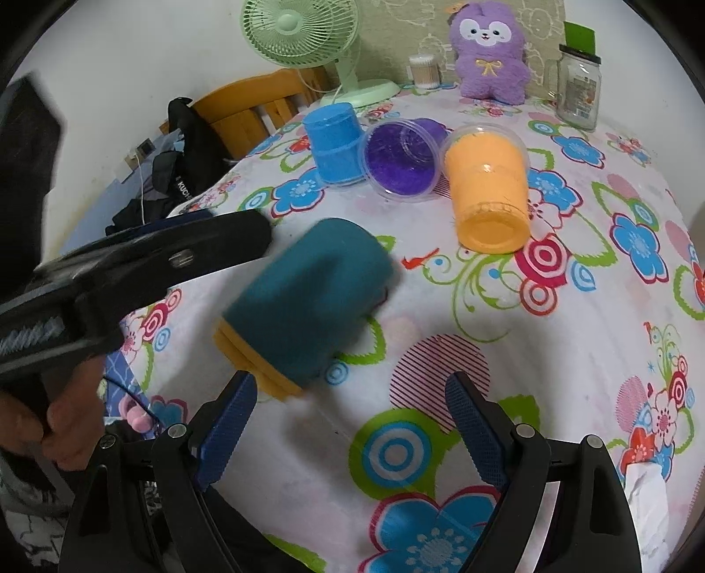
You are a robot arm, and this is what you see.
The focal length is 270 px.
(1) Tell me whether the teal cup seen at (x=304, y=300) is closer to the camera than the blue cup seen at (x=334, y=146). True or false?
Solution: True
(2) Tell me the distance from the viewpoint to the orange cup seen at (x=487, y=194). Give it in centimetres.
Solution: About 14.4 centimetres
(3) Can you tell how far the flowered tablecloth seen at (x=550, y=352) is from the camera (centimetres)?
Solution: About 13.3 centimetres
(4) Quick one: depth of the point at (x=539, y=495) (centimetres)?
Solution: About 4.2 centimetres
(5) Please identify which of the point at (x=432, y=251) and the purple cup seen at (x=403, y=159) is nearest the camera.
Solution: The point at (x=432, y=251)
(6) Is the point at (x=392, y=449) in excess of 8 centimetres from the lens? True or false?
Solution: True
